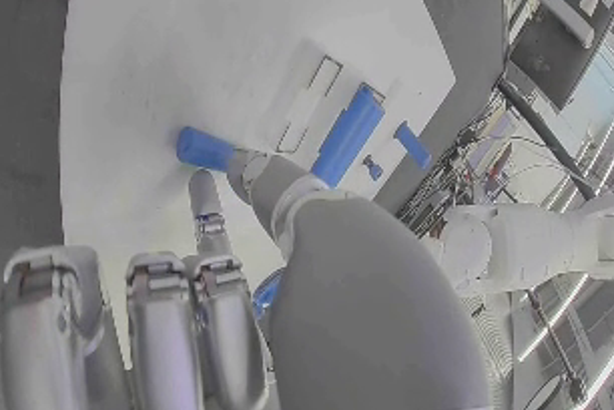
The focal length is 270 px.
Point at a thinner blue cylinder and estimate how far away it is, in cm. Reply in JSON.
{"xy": [352, 131], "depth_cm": 17.2}
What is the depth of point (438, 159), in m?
0.556
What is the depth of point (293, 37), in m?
0.127
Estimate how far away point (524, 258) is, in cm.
30.6
